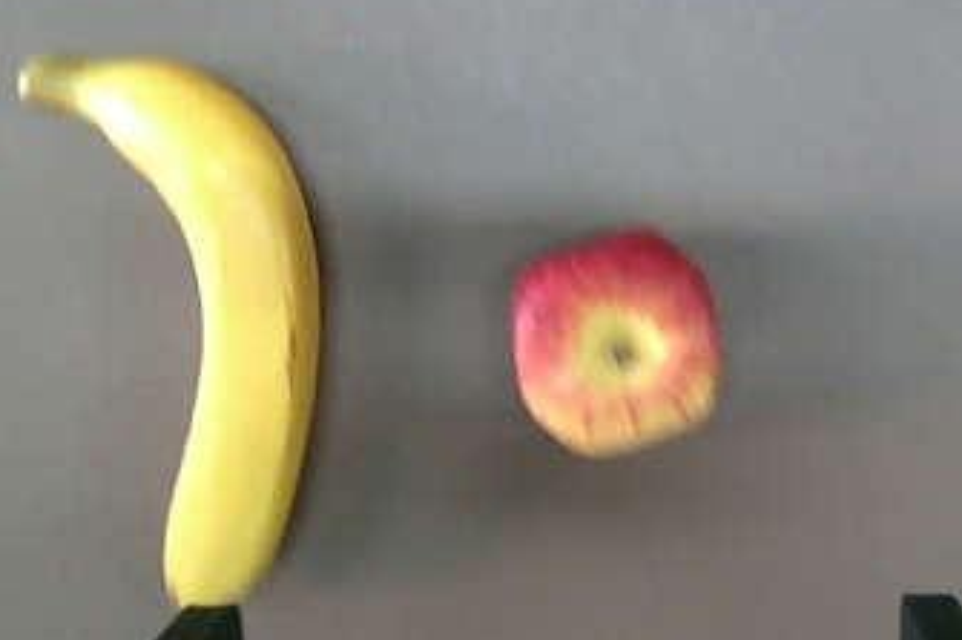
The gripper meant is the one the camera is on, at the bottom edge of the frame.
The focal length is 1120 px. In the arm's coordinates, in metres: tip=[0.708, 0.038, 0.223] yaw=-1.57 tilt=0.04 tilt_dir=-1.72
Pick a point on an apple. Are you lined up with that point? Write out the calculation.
Apple: at (618, 365)
Going straight down, the gripper lands at: (591, 356)
Error right in the picture ≈ 0.008 m
Error up in the picture ≈ -0.003 m
Picture right, in the arm's axes = (cos(yaw), sin(yaw)) = (cos(-1.57), sin(-1.57)) = (0.001, -1.000)
Picture up, in the arm's axes = (-sin(yaw), cos(yaw)) = (1.000, 0.001)
Move = error right × picture right + error up × picture up = 0.008 × (0.001, -1.000) + (-0.003) × (1.000, 0.001) = (-0.003, -0.008) m
Target = tip + move = (0.708, 0.038) + (-0.003, -0.008) = (0.705, 0.030) m
Length of the move = √((-0.003)² + (-0.008)²) = 0.009 m
Lined up (within 0.02 m)? 0.009 < 0.02, so yes
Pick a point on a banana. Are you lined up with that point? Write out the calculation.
Banana: at (170, 119)
Going straight down, the gripper lands at: (591, 356)
Error right in the picture ≈ -0.133 m
Error up in the picture ≈ 0.074 m
Picture right, in the arm's axes = (cos(yaw), sin(yaw)) = (cos(-1.57), sin(-1.57)) = (0.001, -1.000)
Picture up, in the arm's axes = (-sin(yaw), cos(yaw)) = (1.000, 0.001)
Move = error right × picture right + error up × picture up = -0.133 × (0.001, -1.000) + 0.074 × (1.000, 0.001) = (0.074, 0.133) m
Target = tip + move = (0.708, 0.038) + (0.074, 0.133) = (0.782, 0.171) m
Length of the move = √(0.074² + 0.133²) = 0.152 m
Lined up (within 0.02 m)? 0.152 ≥ 0.02, so no
